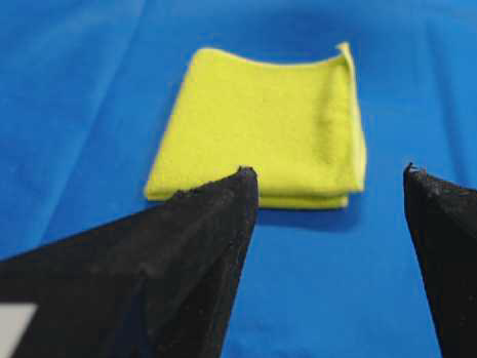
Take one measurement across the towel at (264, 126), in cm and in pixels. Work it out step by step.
Real size ~ 14.6 cm
Edges: (167, 126), (361, 126)
Apparent size = 361 - 167 = 194 px
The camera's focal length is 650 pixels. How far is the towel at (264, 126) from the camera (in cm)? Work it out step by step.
Distance from the camera = focal length * real size / apparent size = 650 * 14.6 / 194 = 48.9 cm
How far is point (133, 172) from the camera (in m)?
0.477
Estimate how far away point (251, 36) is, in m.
0.602
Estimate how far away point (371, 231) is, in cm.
44.6
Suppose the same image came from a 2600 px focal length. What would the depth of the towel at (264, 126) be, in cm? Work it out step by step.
Distance from the camera = focal length * real size / apparent size = 2600 * 14.6 / 194 = 195.7 cm
